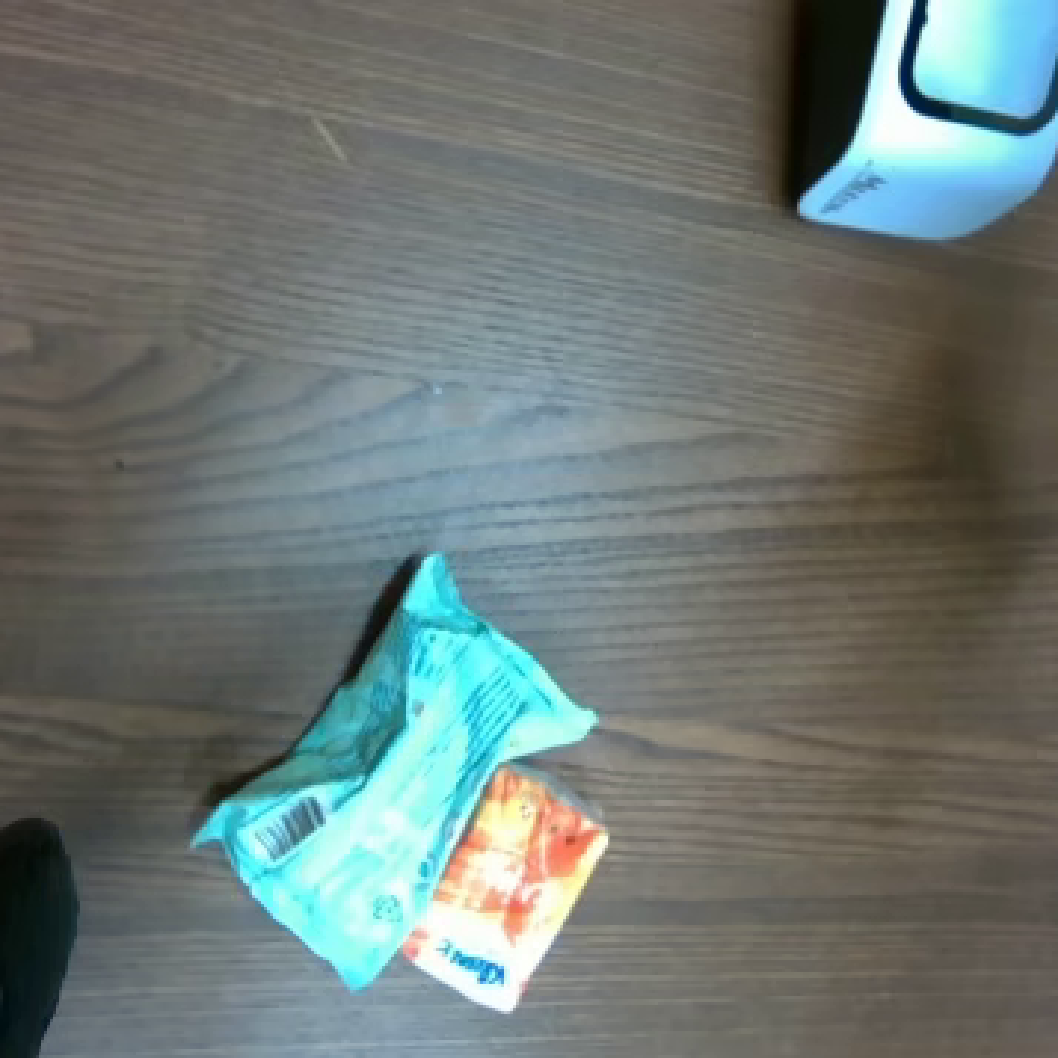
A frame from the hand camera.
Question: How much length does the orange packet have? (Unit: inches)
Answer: 3.2 inches

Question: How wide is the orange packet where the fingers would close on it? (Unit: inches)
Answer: 1.8 inches

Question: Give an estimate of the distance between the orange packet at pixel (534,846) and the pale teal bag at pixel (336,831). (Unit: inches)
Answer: 2.7 inches

